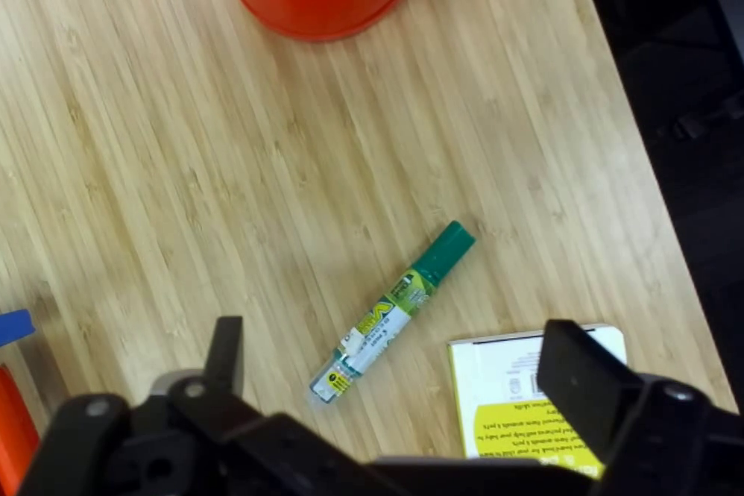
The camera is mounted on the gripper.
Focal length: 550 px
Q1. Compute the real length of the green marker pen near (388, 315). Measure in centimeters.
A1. 12.7 cm

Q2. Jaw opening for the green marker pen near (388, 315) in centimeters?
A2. 2.0 cm

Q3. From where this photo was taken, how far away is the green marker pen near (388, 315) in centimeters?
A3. 30.6 cm

